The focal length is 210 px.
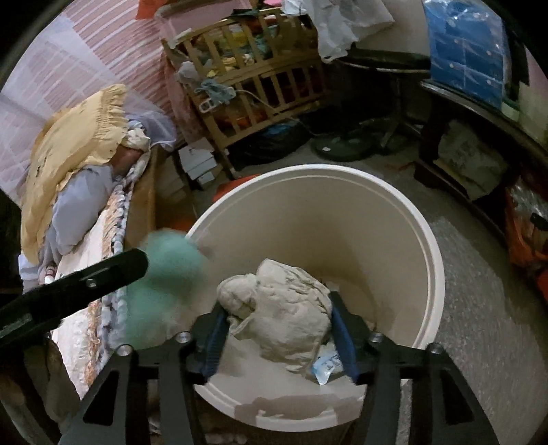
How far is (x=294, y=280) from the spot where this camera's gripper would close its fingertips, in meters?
0.021

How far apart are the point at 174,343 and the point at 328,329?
7.8 cm

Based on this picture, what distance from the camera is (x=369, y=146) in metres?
0.891

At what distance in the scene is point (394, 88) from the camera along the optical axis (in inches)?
27.94

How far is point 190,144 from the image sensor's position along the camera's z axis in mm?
1174

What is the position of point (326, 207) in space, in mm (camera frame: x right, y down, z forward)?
(66, -46, 267)

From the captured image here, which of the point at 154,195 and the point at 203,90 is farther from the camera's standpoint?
the point at 203,90

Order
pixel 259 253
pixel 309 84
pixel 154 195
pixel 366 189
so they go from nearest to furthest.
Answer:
pixel 366 189 < pixel 259 253 < pixel 154 195 < pixel 309 84

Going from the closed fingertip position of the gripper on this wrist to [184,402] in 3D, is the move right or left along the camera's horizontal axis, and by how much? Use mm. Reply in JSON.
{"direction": "left", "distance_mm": 29}

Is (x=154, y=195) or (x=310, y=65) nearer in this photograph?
(x=154, y=195)

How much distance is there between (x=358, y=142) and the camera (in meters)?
0.924

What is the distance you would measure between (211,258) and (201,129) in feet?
4.324

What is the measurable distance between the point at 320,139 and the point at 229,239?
3.213 ft

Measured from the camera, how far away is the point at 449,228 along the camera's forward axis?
562 mm

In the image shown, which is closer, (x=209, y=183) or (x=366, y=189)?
(x=366, y=189)

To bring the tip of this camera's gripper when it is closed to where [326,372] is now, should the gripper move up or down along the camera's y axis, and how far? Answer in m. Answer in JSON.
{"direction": "down", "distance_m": 0.154}

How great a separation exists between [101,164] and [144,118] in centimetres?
36.2

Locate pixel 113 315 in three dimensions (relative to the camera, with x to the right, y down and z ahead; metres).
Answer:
(-0.195, 0.087, 0.187)

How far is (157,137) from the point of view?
2.017ft

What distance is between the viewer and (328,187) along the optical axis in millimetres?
240

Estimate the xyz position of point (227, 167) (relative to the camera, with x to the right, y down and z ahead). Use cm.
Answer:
(-25.5, -39.4, 103.9)

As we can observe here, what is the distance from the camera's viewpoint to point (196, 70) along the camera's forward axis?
61.2 cm

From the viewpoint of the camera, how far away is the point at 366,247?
10.81 inches

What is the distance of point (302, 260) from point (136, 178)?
17.49 inches

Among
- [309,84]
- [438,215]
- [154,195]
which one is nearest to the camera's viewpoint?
[154,195]

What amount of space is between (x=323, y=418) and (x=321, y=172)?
0.238 metres

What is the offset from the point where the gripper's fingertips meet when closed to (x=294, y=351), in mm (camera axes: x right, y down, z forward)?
(9, 23, -25)
